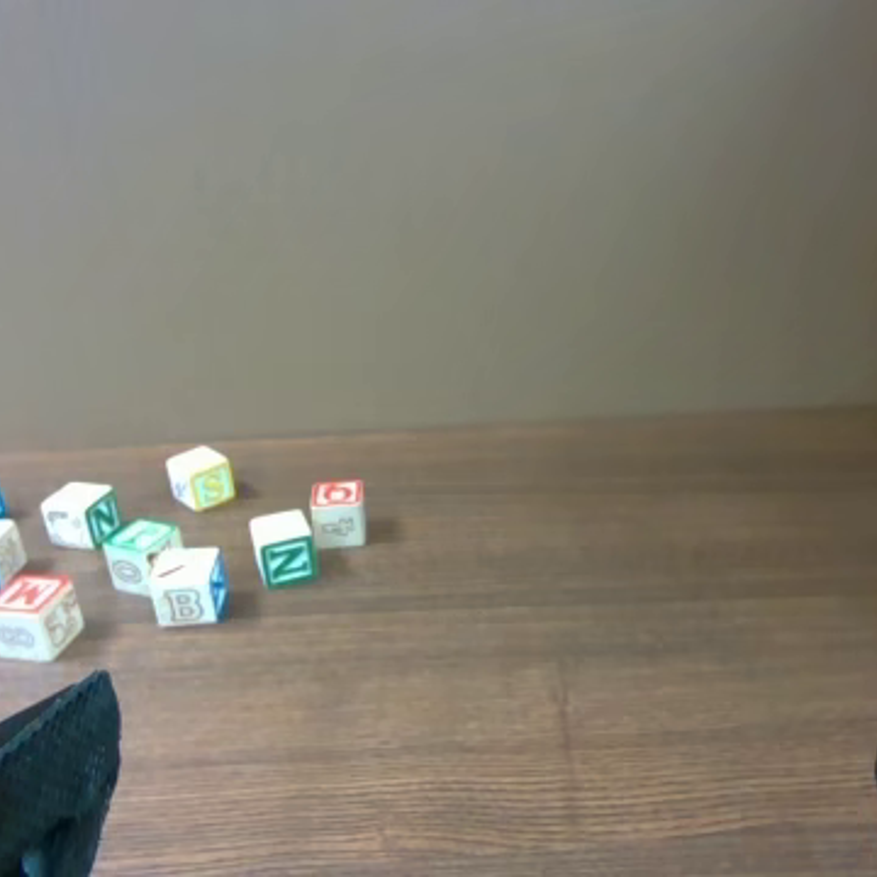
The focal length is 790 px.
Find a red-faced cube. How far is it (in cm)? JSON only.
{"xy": [32, 617], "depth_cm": 38.1}
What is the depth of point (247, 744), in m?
0.339
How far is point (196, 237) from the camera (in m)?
0.559
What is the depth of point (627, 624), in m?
0.408
